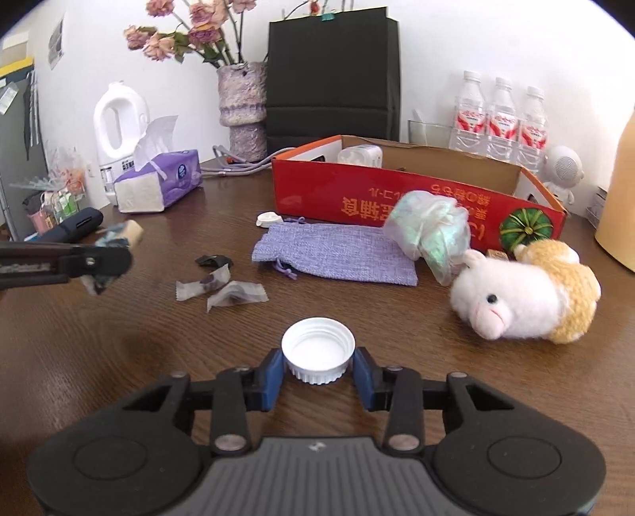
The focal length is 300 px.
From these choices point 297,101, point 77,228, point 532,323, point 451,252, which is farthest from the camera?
point 297,101

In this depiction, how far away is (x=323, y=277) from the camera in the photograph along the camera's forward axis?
0.248m

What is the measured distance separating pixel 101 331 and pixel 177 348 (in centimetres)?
8.3

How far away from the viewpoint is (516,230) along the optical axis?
9.63 inches

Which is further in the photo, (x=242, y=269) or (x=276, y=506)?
(x=242, y=269)

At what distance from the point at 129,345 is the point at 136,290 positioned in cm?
7.4

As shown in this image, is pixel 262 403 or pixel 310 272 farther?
pixel 310 272

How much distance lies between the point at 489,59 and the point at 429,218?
0.474 metres

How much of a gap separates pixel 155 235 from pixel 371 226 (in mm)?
268

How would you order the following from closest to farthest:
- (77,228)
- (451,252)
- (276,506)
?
(276,506), (451,252), (77,228)

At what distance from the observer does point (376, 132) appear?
0.464 metres

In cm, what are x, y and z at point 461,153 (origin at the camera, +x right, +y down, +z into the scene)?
(23.5, -21.9, 41.1)

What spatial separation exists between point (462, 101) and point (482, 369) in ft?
1.597

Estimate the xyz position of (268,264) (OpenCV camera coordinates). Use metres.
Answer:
(-0.046, -0.020, 0.267)

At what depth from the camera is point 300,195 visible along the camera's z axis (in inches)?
13.01

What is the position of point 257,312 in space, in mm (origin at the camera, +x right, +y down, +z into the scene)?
(-45, 19, 214)

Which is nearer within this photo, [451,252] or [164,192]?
[451,252]

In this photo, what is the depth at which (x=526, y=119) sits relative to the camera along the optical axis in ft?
1.217

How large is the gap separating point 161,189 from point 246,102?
1.018 feet

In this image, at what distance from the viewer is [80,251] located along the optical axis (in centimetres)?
12.3

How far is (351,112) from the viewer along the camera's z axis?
1.518ft

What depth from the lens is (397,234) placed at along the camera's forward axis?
0.238 metres

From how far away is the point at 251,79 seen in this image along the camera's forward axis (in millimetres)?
511
